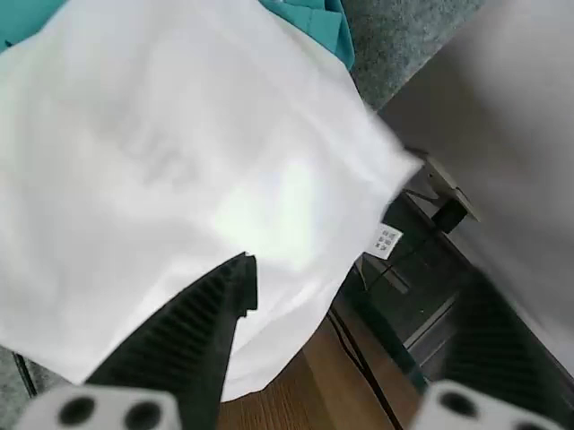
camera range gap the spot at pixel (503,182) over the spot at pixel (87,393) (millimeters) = 669
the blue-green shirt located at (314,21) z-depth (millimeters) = 198
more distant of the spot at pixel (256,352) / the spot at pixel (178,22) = spot at pixel (256,352)
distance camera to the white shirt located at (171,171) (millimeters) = 177
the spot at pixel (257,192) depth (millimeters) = 188
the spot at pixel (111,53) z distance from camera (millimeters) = 164
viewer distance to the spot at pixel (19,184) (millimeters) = 168
